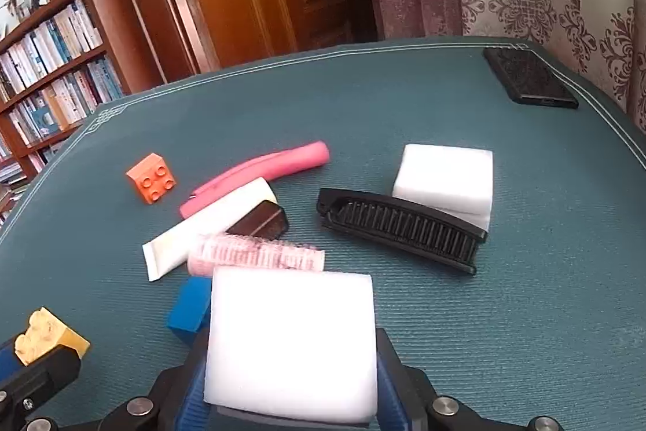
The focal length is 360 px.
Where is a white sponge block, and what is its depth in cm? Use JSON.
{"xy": [292, 347], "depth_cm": 10.1}
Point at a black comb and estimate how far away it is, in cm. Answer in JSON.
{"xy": [402, 222], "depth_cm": 18.6}
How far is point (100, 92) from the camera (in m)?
1.133
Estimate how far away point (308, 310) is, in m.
0.107
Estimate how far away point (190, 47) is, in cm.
116.6
